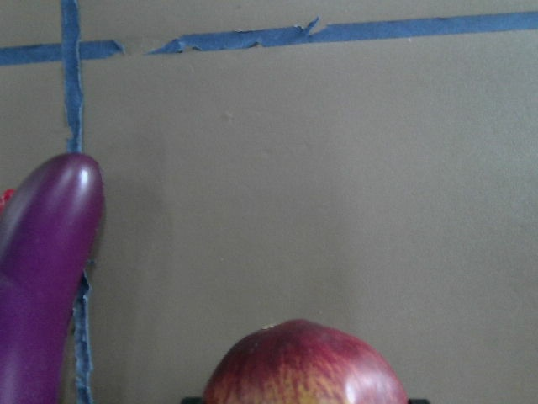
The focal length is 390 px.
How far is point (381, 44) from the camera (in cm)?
21.7
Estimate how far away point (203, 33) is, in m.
0.214
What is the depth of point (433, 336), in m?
0.205
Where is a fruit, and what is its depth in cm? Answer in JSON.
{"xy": [296, 361], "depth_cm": 14.0}
